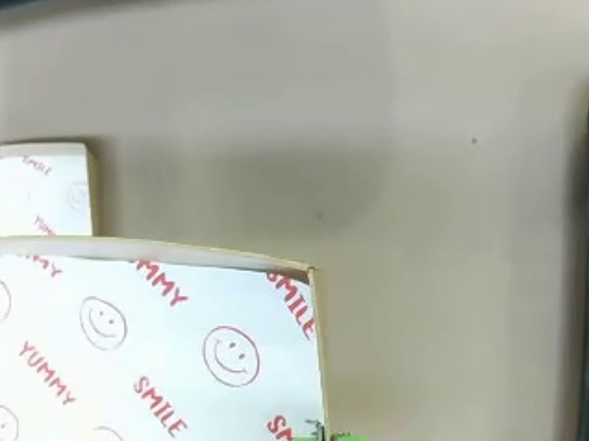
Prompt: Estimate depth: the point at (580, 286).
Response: about 14.2 inches

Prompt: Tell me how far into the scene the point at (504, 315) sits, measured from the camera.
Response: about 14.5 inches

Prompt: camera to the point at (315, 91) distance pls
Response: about 14.9 inches

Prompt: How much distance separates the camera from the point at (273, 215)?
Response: about 15.2 inches

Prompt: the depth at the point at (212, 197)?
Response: about 15.4 inches

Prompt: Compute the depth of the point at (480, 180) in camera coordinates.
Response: about 14.4 inches

